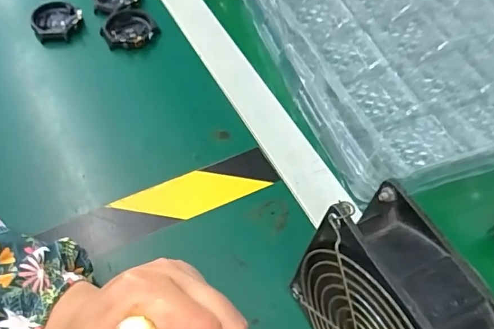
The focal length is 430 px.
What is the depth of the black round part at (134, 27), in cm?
44.4
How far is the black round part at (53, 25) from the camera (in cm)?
44.7
